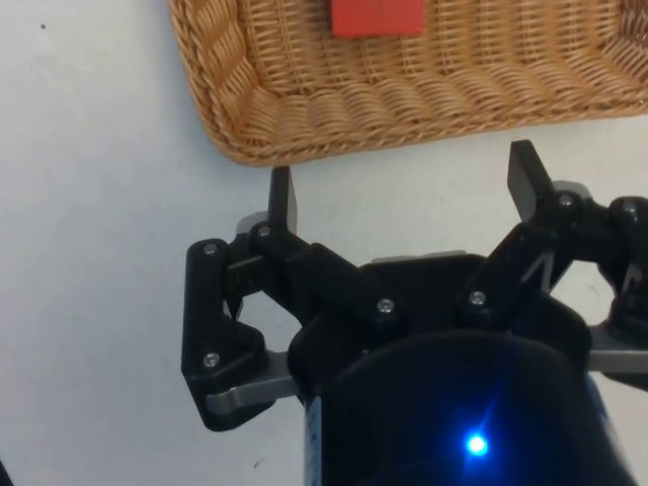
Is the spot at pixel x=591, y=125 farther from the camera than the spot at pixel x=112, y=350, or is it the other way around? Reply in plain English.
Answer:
Comparing the spot at pixel x=591, y=125 with the spot at pixel x=112, y=350, the object at greater depth is the spot at pixel x=112, y=350.
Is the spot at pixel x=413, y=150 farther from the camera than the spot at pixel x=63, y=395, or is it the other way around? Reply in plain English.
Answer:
Comparing the spot at pixel x=413, y=150 with the spot at pixel x=63, y=395, the object at greater depth is the spot at pixel x=63, y=395.
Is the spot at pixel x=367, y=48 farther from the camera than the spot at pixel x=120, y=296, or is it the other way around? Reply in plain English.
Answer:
Comparing the spot at pixel x=367, y=48 with the spot at pixel x=120, y=296, the object at greater depth is the spot at pixel x=120, y=296.
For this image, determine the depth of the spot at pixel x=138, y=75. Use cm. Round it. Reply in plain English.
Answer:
Relative to the camera, the spot at pixel x=138, y=75 sits at a depth of 42 cm.
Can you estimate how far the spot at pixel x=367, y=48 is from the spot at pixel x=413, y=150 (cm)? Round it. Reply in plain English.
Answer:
A straight line from the spot at pixel x=413, y=150 to the spot at pixel x=367, y=48 would be 8 cm long.
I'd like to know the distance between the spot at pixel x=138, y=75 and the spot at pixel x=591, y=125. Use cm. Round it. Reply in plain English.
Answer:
Measured in 3D, the distance from the spot at pixel x=138, y=75 to the spot at pixel x=591, y=125 is 32 cm.
